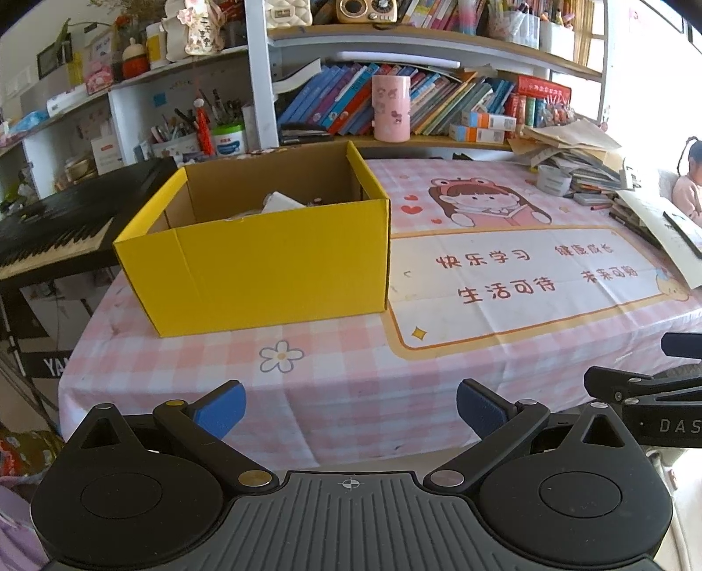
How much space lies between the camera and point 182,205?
371 millimetres

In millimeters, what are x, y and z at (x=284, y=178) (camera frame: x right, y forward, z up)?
(-92, 411, 166)

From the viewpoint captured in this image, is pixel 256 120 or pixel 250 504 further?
pixel 256 120

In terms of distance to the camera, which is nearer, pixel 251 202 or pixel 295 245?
pixel 295 245

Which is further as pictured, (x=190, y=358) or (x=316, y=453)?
(x=316, y=453)

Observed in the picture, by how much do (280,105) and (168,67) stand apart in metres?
0.307

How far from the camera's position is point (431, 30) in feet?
1.743

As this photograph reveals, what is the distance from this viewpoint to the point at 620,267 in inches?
14.79

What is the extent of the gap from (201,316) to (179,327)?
0.099 ft

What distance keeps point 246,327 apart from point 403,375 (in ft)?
0.505

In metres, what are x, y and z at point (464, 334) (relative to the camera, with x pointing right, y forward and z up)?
(0.104, 0.293, -0.030)

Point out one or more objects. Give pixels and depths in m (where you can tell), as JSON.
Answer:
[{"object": "yellow cardboard box", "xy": [263, 264], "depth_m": 0.259}, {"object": "pink checked tablecloth", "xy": [334, 387], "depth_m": 0.262}, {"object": "keyboard", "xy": [48, 229]}, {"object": "person", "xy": [689, 185]}]

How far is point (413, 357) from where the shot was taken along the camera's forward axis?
0.276m

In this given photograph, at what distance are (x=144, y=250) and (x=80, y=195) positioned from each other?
2.216 ft

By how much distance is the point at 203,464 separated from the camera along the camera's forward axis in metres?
0.064

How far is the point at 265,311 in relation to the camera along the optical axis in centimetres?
29.3

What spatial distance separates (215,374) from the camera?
26.4cm

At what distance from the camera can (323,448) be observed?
1.094 ft
